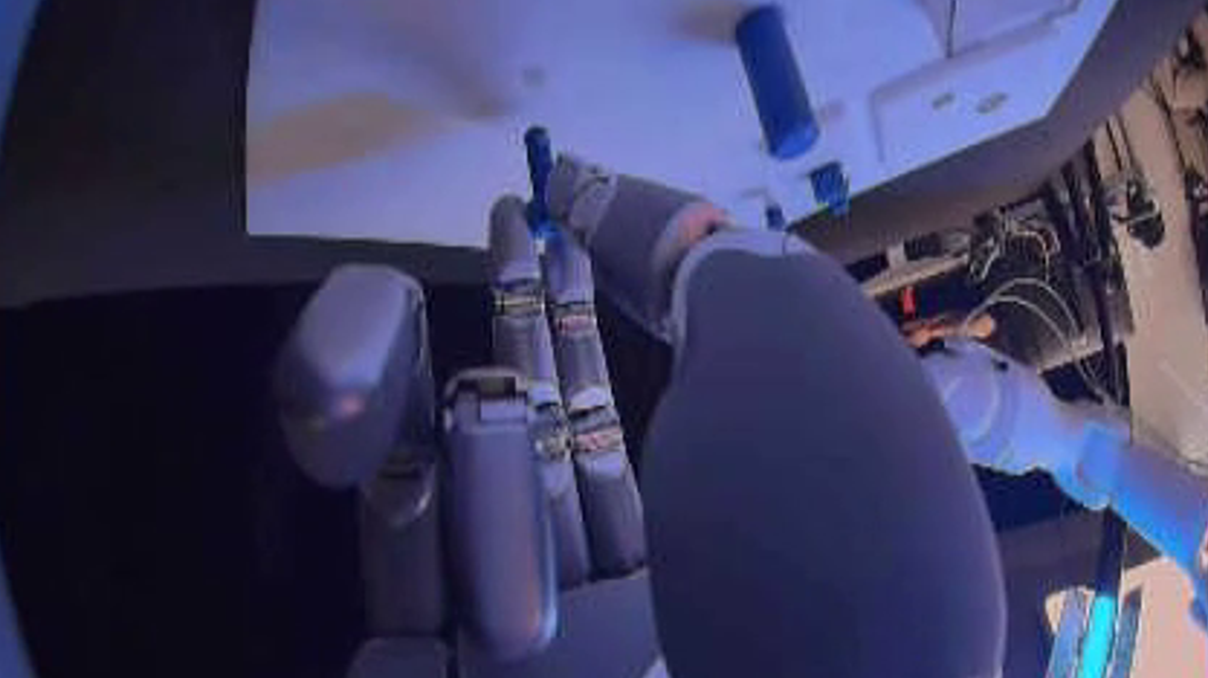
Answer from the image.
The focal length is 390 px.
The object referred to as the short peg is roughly 4 cm long.
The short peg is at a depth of 10 cm.
